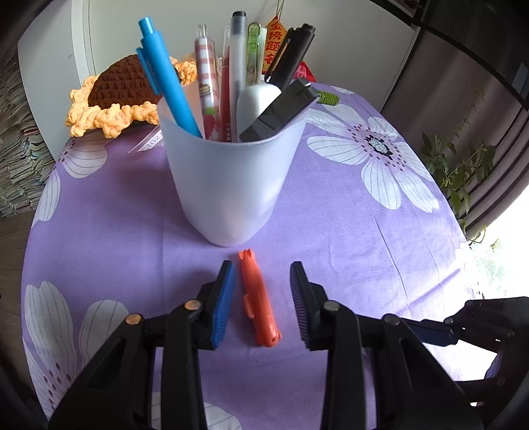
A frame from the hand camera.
From the lens, the cup at pixel x=228, y=185 is about 88 millimeters away.
From the image, the width of the orange pen at pixel x=260, y=304 is estimated at 16 millimeters.
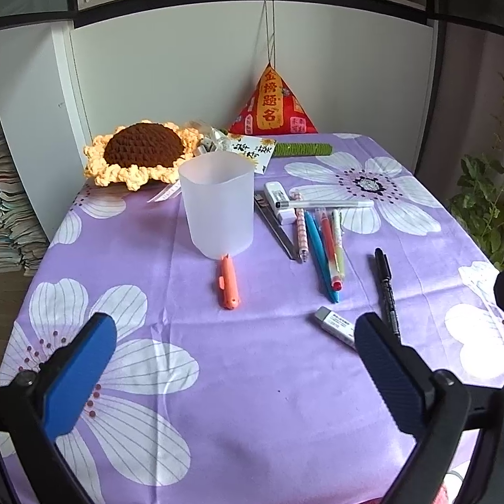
From the lens, the green strip at pixel x=303, y=150 is about 498 millimeters away.
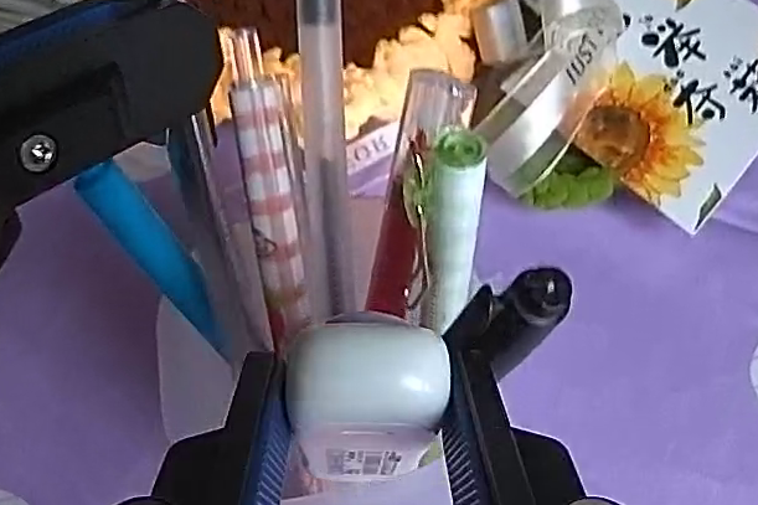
From the lens, the white eraser at pixel x=369, y=376 is about 105 millimeters away.
